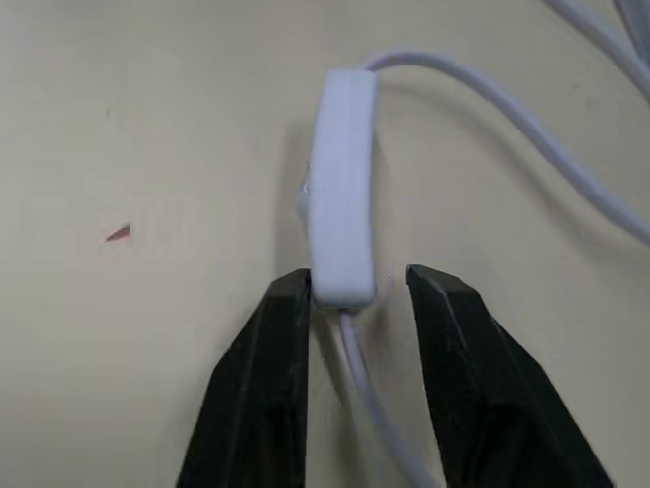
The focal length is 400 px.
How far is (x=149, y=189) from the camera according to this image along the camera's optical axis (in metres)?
0.12

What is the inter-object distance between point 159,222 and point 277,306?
0.06 meters

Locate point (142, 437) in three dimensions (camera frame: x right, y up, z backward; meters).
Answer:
(-0.045, -0.049, -0.101)

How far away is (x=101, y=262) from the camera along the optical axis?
11.2cm

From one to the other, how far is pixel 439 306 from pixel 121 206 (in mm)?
93

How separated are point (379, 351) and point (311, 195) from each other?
4.5 centimetres

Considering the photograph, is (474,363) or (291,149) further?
(291,149)

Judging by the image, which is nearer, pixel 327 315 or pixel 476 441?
pixel 476 441

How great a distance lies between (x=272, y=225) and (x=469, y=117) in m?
0.08

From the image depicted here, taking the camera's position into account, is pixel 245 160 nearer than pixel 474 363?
No

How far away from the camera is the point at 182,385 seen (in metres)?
0.10

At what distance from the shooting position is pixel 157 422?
10.2 centimetres

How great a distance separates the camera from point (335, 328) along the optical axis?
10.9cm

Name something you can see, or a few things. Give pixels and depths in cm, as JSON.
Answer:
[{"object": "switch", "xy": [341, 187], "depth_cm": 9.5}]

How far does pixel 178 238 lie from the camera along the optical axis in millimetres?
116

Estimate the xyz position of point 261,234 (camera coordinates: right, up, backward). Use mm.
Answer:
(-17, 3, -119)

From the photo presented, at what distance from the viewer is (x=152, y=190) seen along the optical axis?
119mm

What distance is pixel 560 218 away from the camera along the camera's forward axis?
130mm
